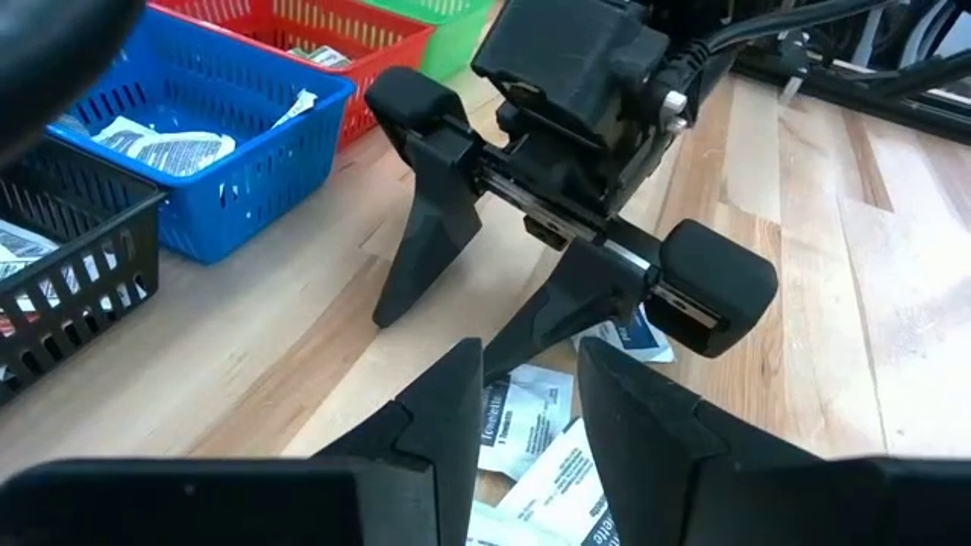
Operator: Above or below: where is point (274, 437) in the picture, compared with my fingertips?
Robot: below
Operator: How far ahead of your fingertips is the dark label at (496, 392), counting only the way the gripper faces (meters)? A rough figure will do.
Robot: 0.08
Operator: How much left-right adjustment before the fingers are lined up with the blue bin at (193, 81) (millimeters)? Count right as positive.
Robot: -185
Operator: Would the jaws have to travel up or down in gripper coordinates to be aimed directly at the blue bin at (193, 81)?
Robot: up
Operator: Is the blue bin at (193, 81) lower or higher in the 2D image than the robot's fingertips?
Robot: higher
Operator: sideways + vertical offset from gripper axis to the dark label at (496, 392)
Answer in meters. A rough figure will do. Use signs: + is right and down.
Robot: [-0.01, 0.06]
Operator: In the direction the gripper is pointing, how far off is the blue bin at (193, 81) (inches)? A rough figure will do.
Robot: 8
